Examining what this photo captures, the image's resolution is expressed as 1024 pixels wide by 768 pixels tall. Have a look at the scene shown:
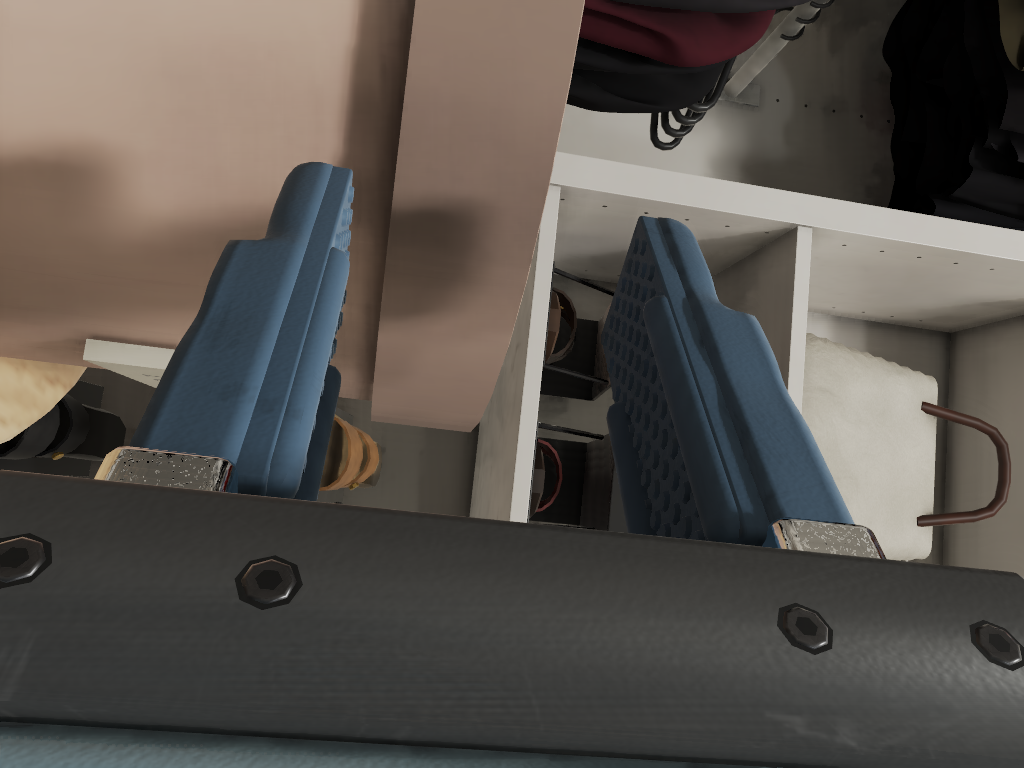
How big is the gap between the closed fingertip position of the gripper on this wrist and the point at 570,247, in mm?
918

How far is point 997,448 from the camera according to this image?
983 mm

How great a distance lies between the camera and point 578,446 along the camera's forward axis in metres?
1.096

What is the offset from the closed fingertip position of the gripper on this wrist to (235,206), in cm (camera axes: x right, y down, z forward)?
(-5.2, -1.3, 1.4)

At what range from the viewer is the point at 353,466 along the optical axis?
2.781ft

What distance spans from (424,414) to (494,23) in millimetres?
108

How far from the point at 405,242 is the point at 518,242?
2.3cm

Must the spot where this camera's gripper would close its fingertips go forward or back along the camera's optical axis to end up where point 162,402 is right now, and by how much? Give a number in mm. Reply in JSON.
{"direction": "back", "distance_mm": 65}

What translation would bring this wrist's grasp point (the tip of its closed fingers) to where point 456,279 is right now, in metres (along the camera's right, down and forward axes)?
(-0.007, 0.001, 0.021)

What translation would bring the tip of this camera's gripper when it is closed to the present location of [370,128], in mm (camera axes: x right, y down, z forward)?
(-23, -26, 6)

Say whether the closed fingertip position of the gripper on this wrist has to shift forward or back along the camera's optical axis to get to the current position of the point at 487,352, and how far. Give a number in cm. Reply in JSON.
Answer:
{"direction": "forward", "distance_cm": 3.8}

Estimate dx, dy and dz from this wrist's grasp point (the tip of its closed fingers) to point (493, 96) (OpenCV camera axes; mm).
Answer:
(1, -30, -1)

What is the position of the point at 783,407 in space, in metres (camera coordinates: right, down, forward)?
(0.036, 0.003, 0.107)

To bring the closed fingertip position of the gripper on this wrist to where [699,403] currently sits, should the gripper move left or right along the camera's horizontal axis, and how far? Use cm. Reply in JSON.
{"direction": "right", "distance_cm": 2.9}

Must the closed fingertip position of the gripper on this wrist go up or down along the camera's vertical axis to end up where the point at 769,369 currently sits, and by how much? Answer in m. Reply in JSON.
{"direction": "down", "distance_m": 0.022}

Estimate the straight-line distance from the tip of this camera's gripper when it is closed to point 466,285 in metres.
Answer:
0.023

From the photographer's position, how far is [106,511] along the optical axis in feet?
0.205

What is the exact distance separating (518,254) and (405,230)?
0.078 ft

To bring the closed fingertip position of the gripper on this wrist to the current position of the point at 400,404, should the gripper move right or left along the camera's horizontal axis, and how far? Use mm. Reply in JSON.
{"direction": "left", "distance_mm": 25}

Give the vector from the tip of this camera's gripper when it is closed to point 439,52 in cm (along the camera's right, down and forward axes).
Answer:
(-0.8, -3.7, -0.5)
